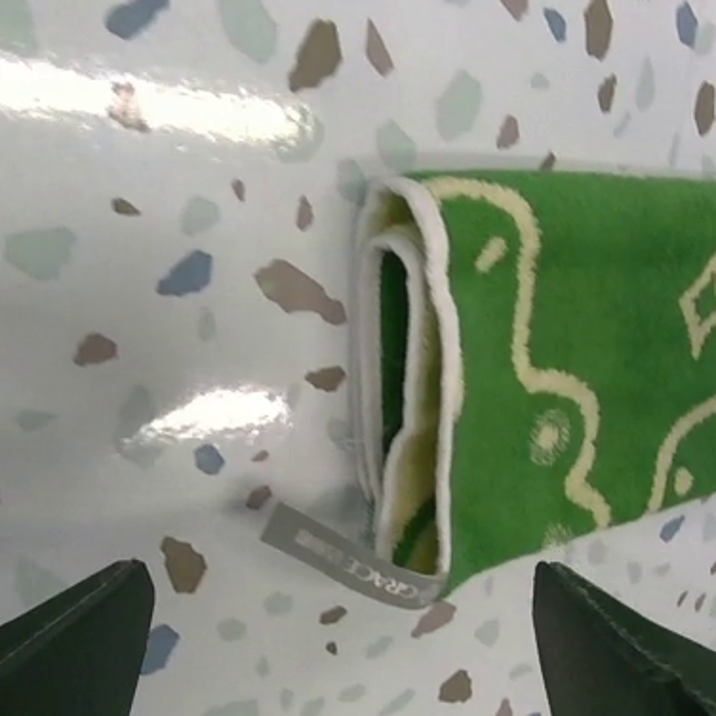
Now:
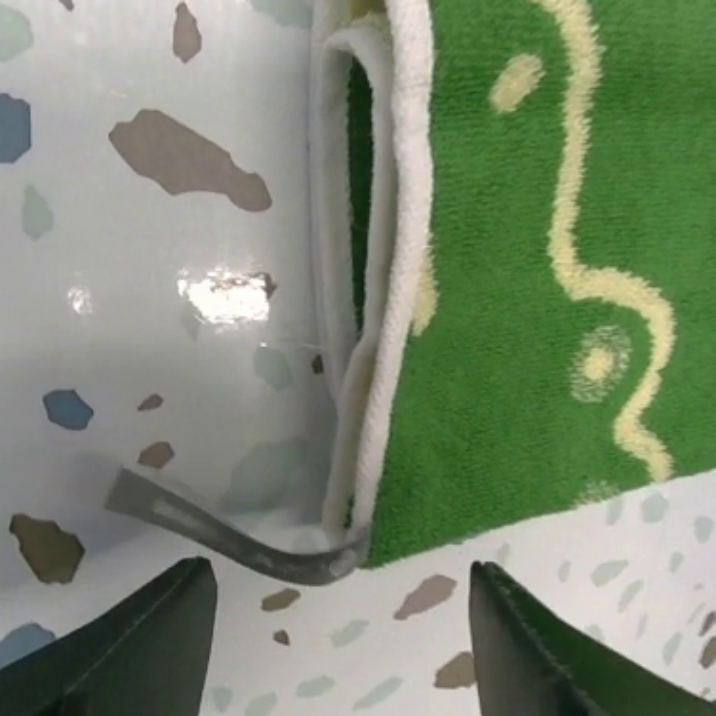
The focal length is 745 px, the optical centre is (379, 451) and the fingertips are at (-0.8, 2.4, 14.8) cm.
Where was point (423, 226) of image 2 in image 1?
[456, 347]
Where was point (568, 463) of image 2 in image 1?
[535, 512]
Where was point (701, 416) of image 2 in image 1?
[625, 474]
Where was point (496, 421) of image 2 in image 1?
[485, 481]
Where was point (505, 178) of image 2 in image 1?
[486, 312]
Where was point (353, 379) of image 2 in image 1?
[402, 453]
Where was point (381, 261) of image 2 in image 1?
[423, 374]
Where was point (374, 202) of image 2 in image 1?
[411, 336]
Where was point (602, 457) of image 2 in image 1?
[558, 507]
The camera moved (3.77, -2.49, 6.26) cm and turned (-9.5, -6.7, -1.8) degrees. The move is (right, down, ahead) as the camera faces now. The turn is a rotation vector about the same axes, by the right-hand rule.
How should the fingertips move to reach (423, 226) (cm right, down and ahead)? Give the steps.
Match in image 1: (456, 347)
Lens distortion: small
With the camera's turn undone = (456, 347) rotated by (9.5, 6.7, 1.8) degrees = (556, 217)
Shift in x = 556 - 423 = 133 px
Pixels from centre = 556 - 379 = 177 px
Depth = (focal length * move right - pixels from centre * move ahead) / shift = (745 * 3.77 - 177 * 6.26) / 133 = (2808.65 - 1108.02) / 133 = 1700.63 / 133 = 12.8 cm
Right of the camera = (x - centre x) * depth / focal length = (423 - 379) * 12.8 / 745 = 0.8 cm
Down from the camera = (y - centre y) * depth / focal length = (226 - 451) * 12.8 / 745 = -3.9 cm
Offset = (right, down, depth) - fingertips = (0.8, -3.9, 12.8) - (-0.8, 2.4, 14.8) = (1.6, -6.3, -2.0) cm
Between the fingers? no
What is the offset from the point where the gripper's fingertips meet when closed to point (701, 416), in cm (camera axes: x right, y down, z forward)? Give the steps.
Match in image 1: (625, 474)
Lens distortion: small
With the camera's turn undone = (625, 474) rotated by (9.5, 6.7, 1.8) degrees = (730, 357)
Shift in y = 357 - 416 = -59 px
Pixels from centre = 357 - 451 = -94 px
Depth = (focal length * move down - pixels from centre * move ahead) / shift = (745 * (-2.49) - (-94) * 6.26) / (-59) = (-1855.05 - (-588.44)) / (-59) = -1266.61 / (-59) = 21.5 cm
Right of the camera = (x - centre x) * depth / focal length = (701 - 379) * 21.5 / 745 = 9.3 cm
Down from the camera = (y - centre y) * depth / focal length = (416 - 451) * 21.5 / 745 = -1.0 cm
Offset = (right, down, depth) - fingertips = (9.3, -1.0, 21.5) - (-0.8, 2.4, 14.8) = (10.1, -3.4, 6.7) cm
Between the fingers? no
